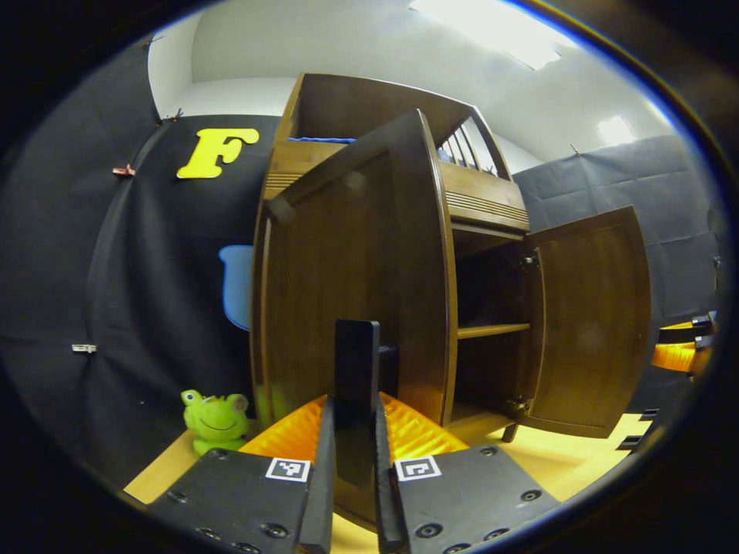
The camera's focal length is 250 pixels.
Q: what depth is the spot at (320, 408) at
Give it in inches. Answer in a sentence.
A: The camera sees the spot at (320, 408) at a depth of 4.5 in.
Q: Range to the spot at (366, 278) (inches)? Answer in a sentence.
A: The spot at (366, 278) is at a depth of 7.3 in.
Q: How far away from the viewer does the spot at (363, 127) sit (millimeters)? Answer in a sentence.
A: The spot at (363, 127) is at a depth of 745 mm.
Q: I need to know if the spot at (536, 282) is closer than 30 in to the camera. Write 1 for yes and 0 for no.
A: 1
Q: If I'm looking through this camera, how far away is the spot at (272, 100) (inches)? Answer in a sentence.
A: Looking through the camera, the spot at (272, 100) is about 35.3 in away.
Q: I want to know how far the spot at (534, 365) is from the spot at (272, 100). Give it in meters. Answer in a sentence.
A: The Euclidean distance from the spot at (534, 365) to the spot at (272, 100) measures 1.611 m.
